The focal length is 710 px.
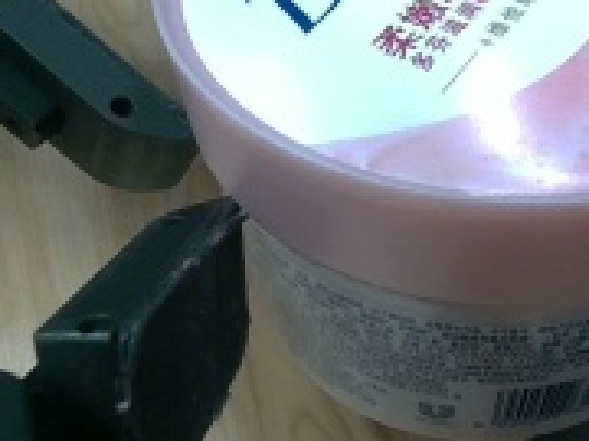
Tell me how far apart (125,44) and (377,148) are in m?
0.223

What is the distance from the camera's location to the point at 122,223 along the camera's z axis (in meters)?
0.218

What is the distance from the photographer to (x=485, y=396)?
0.281 feet

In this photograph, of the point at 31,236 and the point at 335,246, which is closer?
the point at 335,246

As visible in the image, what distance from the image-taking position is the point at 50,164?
23.6 centimetres

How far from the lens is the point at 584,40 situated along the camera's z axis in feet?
0.234

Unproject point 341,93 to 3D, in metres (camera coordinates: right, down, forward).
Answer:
(0.005, -0.013, 0.072)

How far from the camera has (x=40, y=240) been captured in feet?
0.715

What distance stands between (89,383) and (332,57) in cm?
3.9

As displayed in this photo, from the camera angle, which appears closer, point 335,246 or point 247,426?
point 335,246

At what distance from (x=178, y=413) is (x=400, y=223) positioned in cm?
2.9

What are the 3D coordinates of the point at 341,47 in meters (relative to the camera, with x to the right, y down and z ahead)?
(0.005, -0.019, 0.076)

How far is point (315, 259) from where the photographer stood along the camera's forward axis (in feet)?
0.259

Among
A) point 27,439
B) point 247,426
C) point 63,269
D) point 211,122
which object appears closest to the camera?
point 27,439

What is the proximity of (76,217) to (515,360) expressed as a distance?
0.552ft

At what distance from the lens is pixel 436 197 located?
0.202 ft

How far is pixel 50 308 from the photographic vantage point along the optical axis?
0.665 feet

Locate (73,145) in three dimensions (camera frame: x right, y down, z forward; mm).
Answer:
(-33, -12, 115)

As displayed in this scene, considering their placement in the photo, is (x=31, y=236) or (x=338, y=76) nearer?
(x=338, y=76)

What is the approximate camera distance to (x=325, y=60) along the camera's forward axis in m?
0.076

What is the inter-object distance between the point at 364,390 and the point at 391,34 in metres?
0.048

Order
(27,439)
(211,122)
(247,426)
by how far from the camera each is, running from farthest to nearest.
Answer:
(247,426) → (211,122) → (27,439)

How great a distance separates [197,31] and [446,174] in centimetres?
3.4
